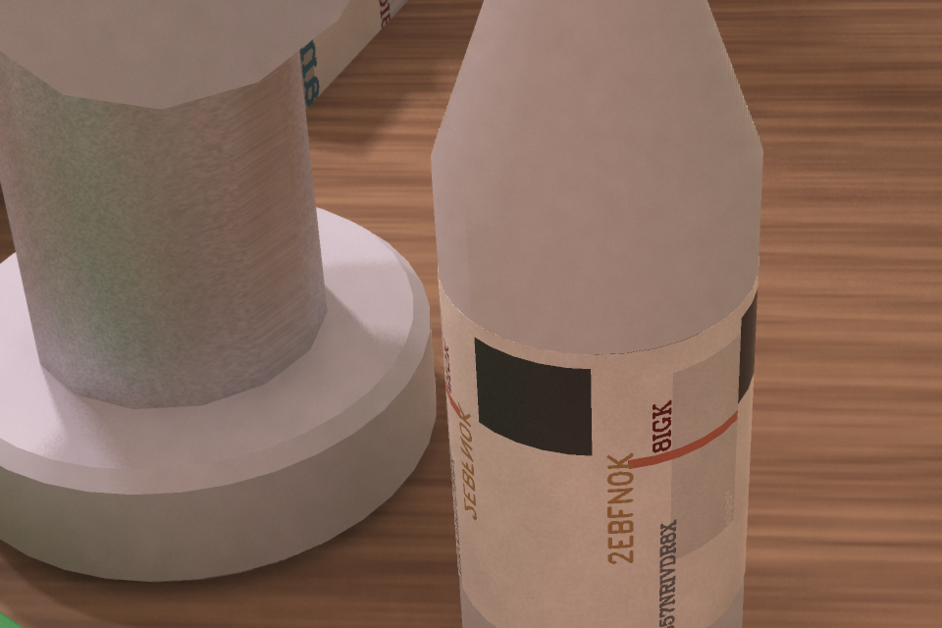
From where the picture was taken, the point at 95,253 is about 45 centimeters away.
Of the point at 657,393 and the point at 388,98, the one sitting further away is the point at 388,98.
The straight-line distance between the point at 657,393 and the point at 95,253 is 15 centimeters.
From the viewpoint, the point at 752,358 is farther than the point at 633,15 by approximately 5 centimeters.
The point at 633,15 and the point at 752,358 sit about 8 centimeters from each other.
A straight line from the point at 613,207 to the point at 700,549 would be 8 centimeters long.
